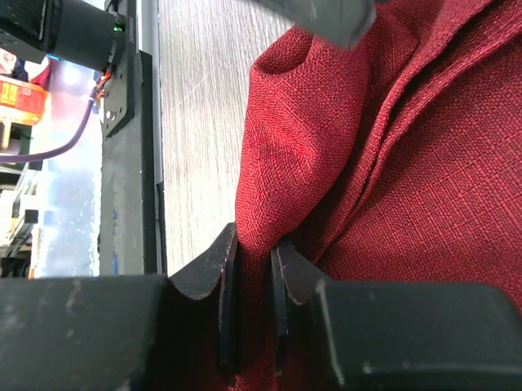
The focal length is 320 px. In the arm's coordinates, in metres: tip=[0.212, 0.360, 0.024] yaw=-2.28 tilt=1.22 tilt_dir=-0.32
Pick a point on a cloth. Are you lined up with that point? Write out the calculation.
Cloth: at (381, 159)
Going straight down, the gripper lands at: (270, 234)
Gap right in the picture: about 0.061 m
Gap up in the picture: about 0.024 m
Picture right, in the arm's axes = (cos(yaw), sin(yaw)) = (cos(-2.28), sin(-2.28)) = (-0.651, -0.759)
Picture up, in the arm's axes = (-sin(yaw), cos(yaw)) = (0.759, -0.651)
Move = gap right * picture right + gap up * picture up = 0.061 * (-0.651, -0.759) + 0.024 * (0.759, -0.651) = (-0.021, -0.062) m
New position = tip + move = (0.212, 0.360) + (-0.021, -0.062) = (0.191, 0.298) m
Distance to move = sqrt((-0.021)^2 + (-0.062)^2) = 0.065 m
Lined up (within 0.02 m)? 0.065 >= 0.02, so no
